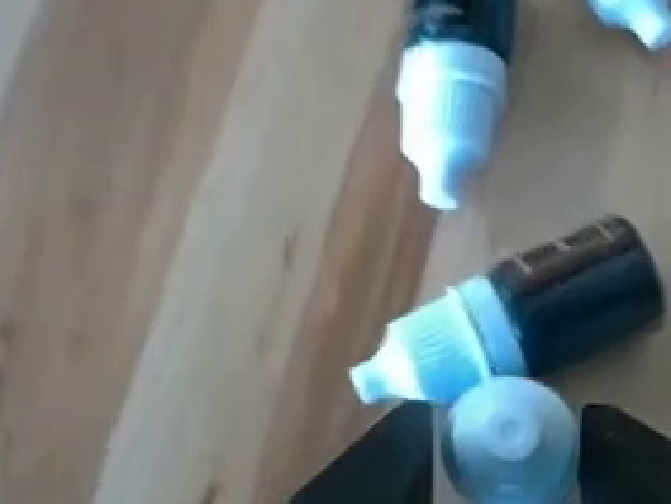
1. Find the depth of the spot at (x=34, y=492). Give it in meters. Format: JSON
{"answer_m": 0.144}
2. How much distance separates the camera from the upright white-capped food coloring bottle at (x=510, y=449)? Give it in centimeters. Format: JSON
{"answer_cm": 10.5}
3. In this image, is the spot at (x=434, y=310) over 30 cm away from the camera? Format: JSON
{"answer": false}
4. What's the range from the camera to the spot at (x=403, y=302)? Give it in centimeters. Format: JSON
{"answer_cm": 14.3}
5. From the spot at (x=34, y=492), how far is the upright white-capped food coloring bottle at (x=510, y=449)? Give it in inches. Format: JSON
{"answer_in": 3.3}
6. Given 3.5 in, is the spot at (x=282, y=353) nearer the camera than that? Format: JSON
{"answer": false}
